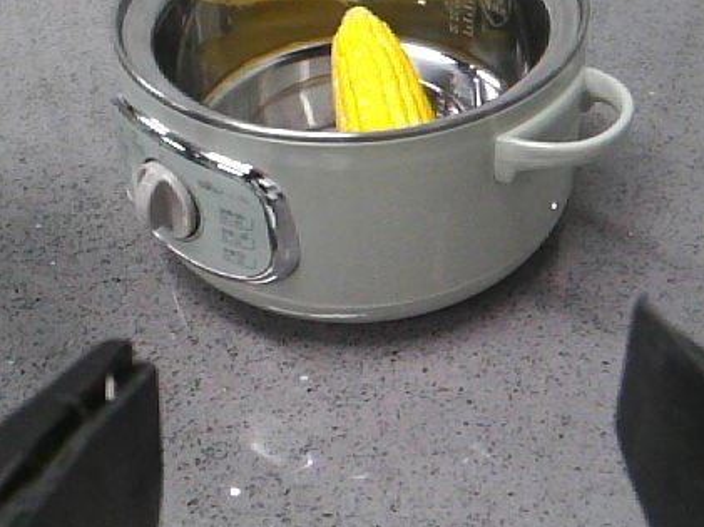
Measured from the fingertips, the yellow corn at (377, 74) is 33.1 cm away.
Right now, the pot at (373, 220) is 23.9 cm from the gripper tips.
